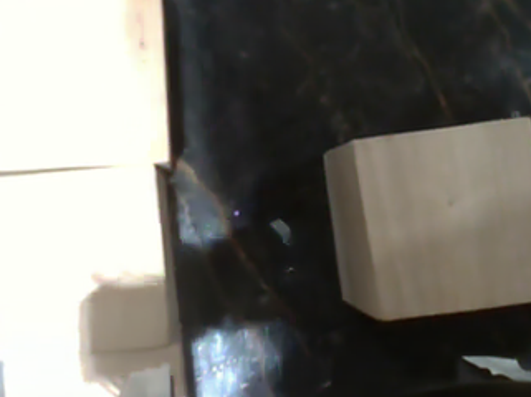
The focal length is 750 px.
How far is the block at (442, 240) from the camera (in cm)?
24.3
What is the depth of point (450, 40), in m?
0.304
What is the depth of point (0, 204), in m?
0.244
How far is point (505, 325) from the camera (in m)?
0.302
